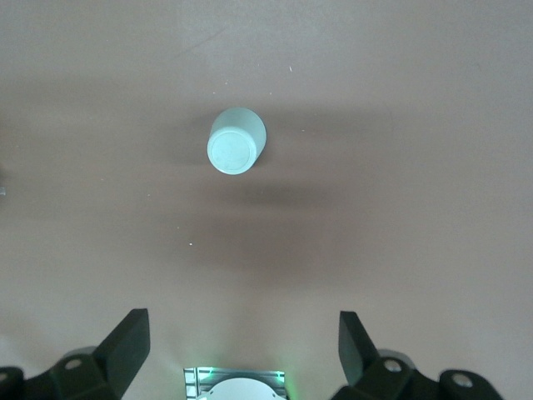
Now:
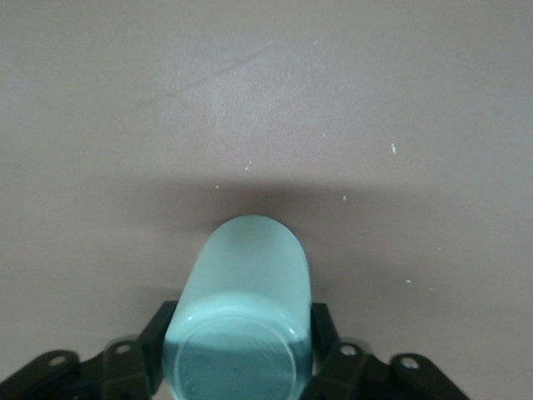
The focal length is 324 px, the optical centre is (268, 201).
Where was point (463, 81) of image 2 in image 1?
[320, 33]
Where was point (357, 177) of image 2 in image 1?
[276, 83]
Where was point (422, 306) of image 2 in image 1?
[311, 142]
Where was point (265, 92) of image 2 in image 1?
[230, 46]
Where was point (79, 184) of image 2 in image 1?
[151, 96]
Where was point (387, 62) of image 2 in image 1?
[284, 27]
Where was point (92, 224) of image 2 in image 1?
[160, 115]
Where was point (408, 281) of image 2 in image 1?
[304, 130]
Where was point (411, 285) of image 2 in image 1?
[305, 132]
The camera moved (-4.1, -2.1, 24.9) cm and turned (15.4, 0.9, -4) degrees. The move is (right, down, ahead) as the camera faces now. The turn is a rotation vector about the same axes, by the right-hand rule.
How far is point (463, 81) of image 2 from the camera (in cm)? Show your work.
Same point in image 1: (320, 33)
Lens distortion: small
With the camera's turn undone = (320, 33) rotated by (-15.4, -0.9, 4) degrees = (318, 136)
Disparity in x = 318 - 463 = -145 px
Pixels from centre = 318 - 268 = 50 px
Depth = (focal length * move right - pixels from centre * move ahead) / disparity = (324 * (-4.1) - 50 * 24.9) / (-145) = (-1328.4 - 1245) / (-145) = -2573.4 / (-145) = 17.7 cm
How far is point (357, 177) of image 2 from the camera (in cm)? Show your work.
Same point in image 1: (276, 83)
Lens distortion: small
With the camera's turn undone = (276, 83) rotated by (-15.4, -0.9, 4) degrees = (275, 175)
Disparity in x = 275 - 357 = -82 px
Pixels from centre = 275 - 268 = 7 px
Depth = (focal length * move right - pixels from centre * move ahead) / disparity = (324 * (-4.1) - 7 * 24.9) / (-82) = (-1328.4 - 174.3) / (-82) = -1502.7 / (-82) = 18.3 cm
